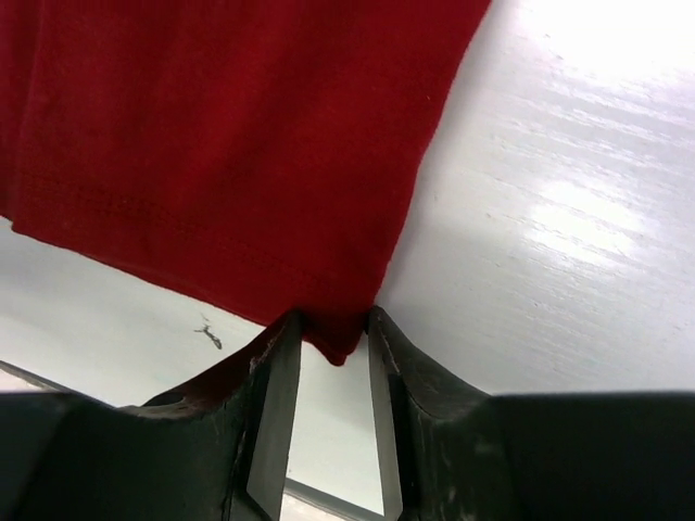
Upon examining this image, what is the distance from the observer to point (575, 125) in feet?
0.353

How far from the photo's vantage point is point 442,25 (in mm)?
102

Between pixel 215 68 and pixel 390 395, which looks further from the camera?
pixel 215 68

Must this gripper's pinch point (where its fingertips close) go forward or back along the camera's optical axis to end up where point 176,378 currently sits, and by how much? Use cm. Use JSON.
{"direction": "forward", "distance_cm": 4.2}

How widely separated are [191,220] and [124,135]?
1.33 inches

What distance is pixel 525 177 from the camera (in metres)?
0.116

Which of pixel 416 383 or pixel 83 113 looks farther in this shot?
pixel 83 113

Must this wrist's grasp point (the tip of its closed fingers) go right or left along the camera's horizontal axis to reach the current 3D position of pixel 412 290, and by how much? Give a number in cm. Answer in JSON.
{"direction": "right", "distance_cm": 2.6}

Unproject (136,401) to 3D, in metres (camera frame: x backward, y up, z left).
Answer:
(-0.206, -0.067, 0.103)

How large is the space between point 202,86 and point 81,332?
0.135 meters

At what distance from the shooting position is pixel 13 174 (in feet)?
0.498

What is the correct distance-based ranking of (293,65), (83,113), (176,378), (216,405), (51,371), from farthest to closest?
(51,371)
(176,378)
(83,113)
(293,65)
(216,405)

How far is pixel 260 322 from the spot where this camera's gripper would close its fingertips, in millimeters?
28

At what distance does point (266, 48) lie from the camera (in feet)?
0.370

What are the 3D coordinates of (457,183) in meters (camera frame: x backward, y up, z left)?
(-0.121, 0.023, -0.031)

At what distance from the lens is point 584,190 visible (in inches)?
4.48

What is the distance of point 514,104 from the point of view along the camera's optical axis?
10.9 cm

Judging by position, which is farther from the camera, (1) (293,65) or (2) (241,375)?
(1) (293,65)

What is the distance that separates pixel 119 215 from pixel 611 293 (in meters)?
0.159

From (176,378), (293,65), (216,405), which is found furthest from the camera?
(176,378)

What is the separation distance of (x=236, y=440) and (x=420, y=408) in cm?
3.2

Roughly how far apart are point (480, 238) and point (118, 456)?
0.354ft

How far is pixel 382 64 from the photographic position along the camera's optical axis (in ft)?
0.356

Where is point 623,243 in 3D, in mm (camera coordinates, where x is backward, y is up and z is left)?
(-118, 6, -76)

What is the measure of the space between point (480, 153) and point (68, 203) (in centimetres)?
13.8

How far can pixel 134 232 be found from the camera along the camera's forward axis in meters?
0.148

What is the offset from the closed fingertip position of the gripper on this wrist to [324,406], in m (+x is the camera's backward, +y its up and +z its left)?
(-0.026, -0.039, 0.005)
